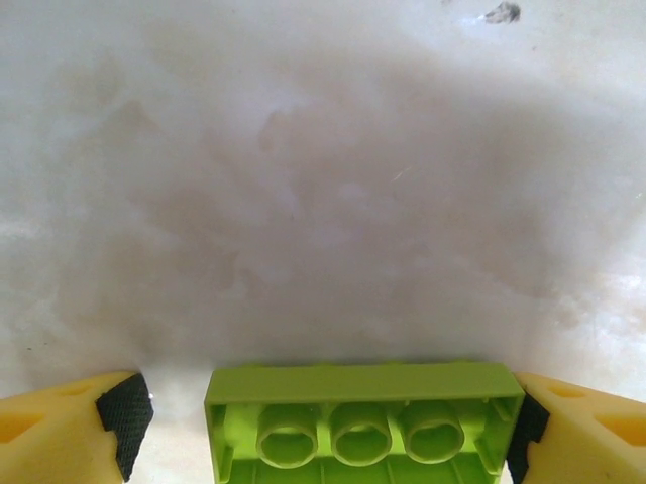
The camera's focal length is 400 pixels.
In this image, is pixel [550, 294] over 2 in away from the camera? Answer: Yes
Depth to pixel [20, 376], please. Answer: 9 cm
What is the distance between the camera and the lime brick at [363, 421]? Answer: 8 cm
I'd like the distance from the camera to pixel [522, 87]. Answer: 7 cm
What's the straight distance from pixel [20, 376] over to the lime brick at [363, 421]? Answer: 8 cm
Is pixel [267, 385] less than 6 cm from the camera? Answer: No
